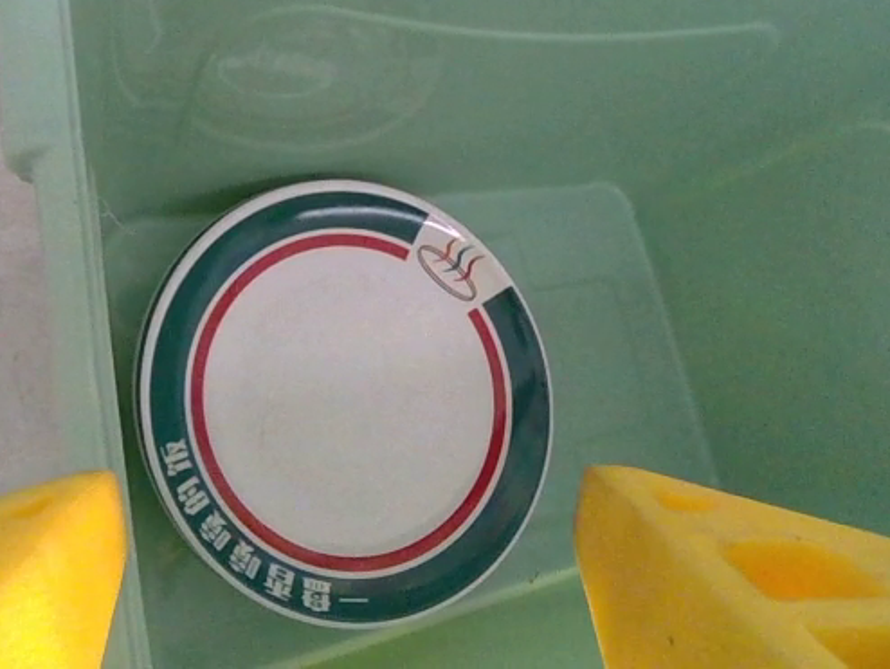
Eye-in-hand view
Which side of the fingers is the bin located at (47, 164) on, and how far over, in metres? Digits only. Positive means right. -0.055
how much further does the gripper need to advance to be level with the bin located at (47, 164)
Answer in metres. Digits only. 0.055
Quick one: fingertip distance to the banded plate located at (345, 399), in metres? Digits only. 0.203
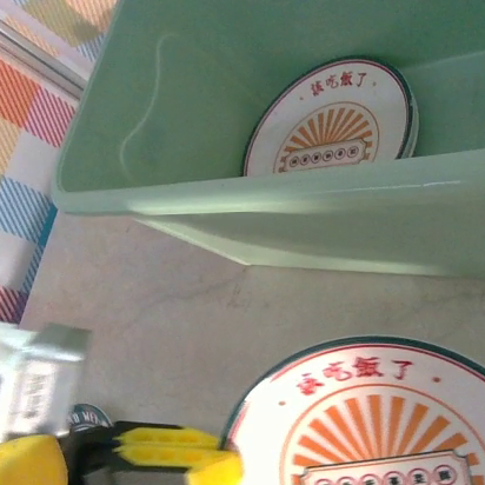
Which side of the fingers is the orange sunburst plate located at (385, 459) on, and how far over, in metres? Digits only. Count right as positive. 0.050
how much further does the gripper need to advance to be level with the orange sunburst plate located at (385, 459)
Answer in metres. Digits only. 0.107
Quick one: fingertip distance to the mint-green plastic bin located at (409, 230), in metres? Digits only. 0.170
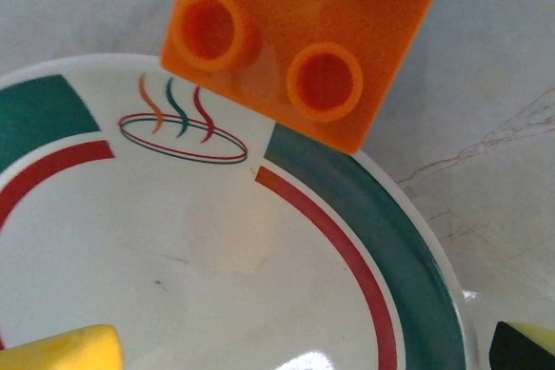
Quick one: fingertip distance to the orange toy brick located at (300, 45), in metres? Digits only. 0.071
